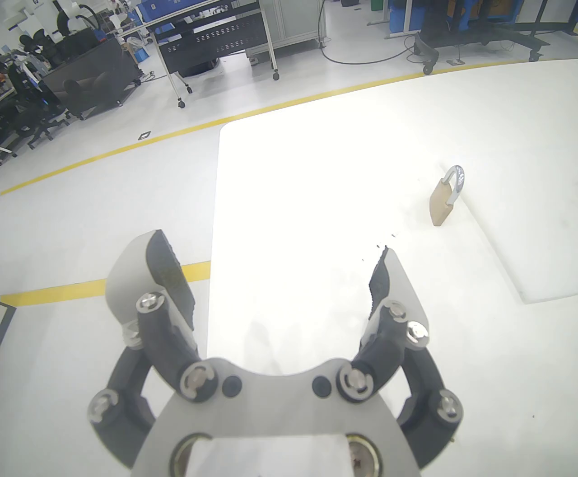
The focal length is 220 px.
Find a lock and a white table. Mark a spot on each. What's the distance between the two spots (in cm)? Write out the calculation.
Lock: pixel (444, 198), depth ~ 23.8 cm
White table: pixel (293, 190), depth ~ 32.6 cm
Offset across the image ~ 16.8 cm
Depth offset = 32.6 - 23.8 = 8.8 cm
Straight-line distance = sqrt(offset across the image**2 + depth offset**2) = sqrt(16.8**2 + 8.8**2) = 19.0 cm
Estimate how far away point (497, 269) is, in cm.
21.2
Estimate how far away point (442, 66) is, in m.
1.738
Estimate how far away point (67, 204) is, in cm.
186.7
